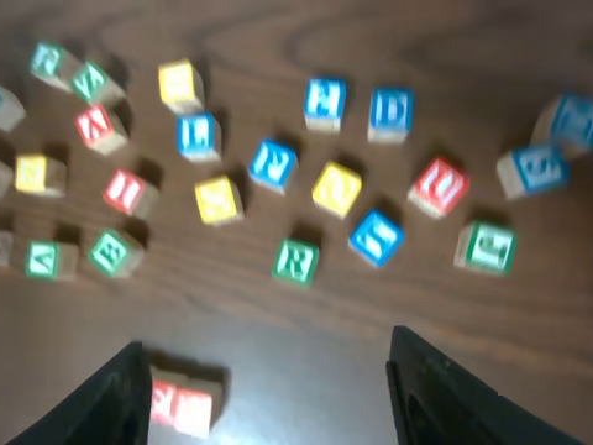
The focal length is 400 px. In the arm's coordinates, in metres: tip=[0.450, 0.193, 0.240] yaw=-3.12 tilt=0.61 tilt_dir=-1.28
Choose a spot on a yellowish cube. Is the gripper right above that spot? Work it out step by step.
Yellowish cube: at (339, 184)
Going straight down, the gripper lands at: (312, 309)
Error right in the image ≈ 0.023 m
Error up in the image ≈ 0.097 m
Image right, in the arm's axes = (cos(yaw), sin(yaw)) = (cos(-3.12), sin(-3.12)) = (-1.000, -0.022)
Image up, in the arm's axes = (-sin(yaw), cos(yaw)) = (0.022, -1.000)
Move = error right × image right + error up × image up = 0.023 × (-1.000, -0.022) + 0.097 × (0.022, -1.000) = (-0.021, -0.098) m
Target = tip + move = (0.450, 0.193) + (-0.021, -0.098) = (0.429, 0.095) m
Distance to move = √((-0.021)² + (-0.098)²) = 0.100 m
Lined up (within 0.02 m)? 0.100 ≥ 0.02, so no
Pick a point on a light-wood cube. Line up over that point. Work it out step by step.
Light-wood cube: at (40, 171)
Going straight down, the gripper lands at: (312, 309)
Error right in the image ≈ -0.242 m
Error up in the image ≈ 0.119 m
Image right, in the arm's axes = (cos(yaw), sin(yaw)) = (cos(-3.12), sin(-3.12)) = (-1.000, -0.022)
Image up, in the arm's axes = (-sin(yaw), cos(yaw)) = (0.022, -1.000)
Move = error right × image right + error up × image up = -0.242 × (-1.000, -0.022) + 0.119 × (0.022, -1.000) = (0.245, -0.114) m
Target = tip + move = (0.450, 0.193) + (0.245, -0.114) = (0.695, 0.079) m
Distance to move = √(0.245² + (-0.114)²) = 0.270 m
Lined up to begin with (within 0.02 m)? 0.270 ≥ 0.02, so no
